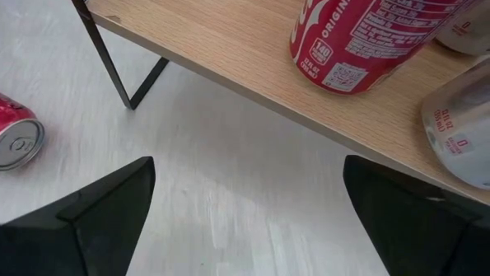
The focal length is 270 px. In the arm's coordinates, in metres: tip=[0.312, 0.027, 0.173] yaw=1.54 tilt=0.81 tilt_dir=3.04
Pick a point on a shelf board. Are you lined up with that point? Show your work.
Shelf board: pixel (214, 24)
Going straight down, the gripper lands at: (223, 221)
Gap right in the image ≈ -0.016 m
Gap up in the image ≈ 0.111 m
Image right, in the arm's axes = (cos(yaw), sin(yaw)) = (cos(1.54), sin(1.54)) = (0.031, 1.000)
Image up, in the arm's axes = (-sin(yaw), cos(yaw)) = (-1.000, 0.031)
Move = gap right × image right + gap up × image up = -0.016 × (0.031, 1.000) + 0.111 × (-1.000, 0.031) = (-0.111, -0.013) m
New position = tip + move = (0.312, 0.027) + (-0.111, -0.013) = (0.201, 0.014) m
Distance to move = √((-0.111)² + (-0.013)²) = 0.112 m
Lined up (within 0.02 m)? 0.112 ≥ 0.02, so no
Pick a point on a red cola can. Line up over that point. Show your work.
Red cola can: pixel (370, 20)
Going straight down, the gripper lands at: (223, 221)
Gap right in the image ≈ 0.051 m
Gap up in the image ≈ 0.063 m
Image right, in the arm's axes = (cos(yaw), sin(yaw)) = (cos(1.54), sin(1.54)) = (0.031, 1.000)
Image up, in the arm's axes = (-sin(yaw), cos(yaw)) = (-1.000, 0.031)
Move = gap right × image right + gap up × image up = 0.051 × (0.031, 1.000) + 0.063 × (-1.000, 0.031) = (-0.061, 0.053) m
New position = tip + move = (0.312, 0.027) + (-0.061, 0.053) = (0.251, 0.080) m
Distance to move = √((-0.061)² + 0.053²) = 0.081 m
Lined up before moving (within 0.02 m)? 0.081 ≥ 0.02, so no
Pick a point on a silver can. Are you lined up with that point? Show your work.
Silver can: pixel (455, 106)
Going straight down, the gripper lands at: (223, 221)
Gap right in the image ≈ 0.112 m
Gap up in the image ≈ 0.040 m
Image right, in the arm's axes = (cos(yaw), sin(yaw)) = (cos(1.54), sin(1.54)) = (0.031, 1.000)
Image up, in the arm's axes = (-sin(yaw), cos(yaw)) = (-1.000, 0.031)
Move = gap right × image right + gap up × image up = 0.112 × (0.031, 1.000) + 0.040 × (-1.000, 0.031) = (-0.037, 0.113) m
New position = tip + move = (0.312, 0.027) + (-0.037, 0.113) = (0.275, 0.140) m
Distance to move = √((-0.037)² + 0.113²) = 0.119 m
Lined up (within 0.02 m)? 0.119 ≥ 0.02, so no
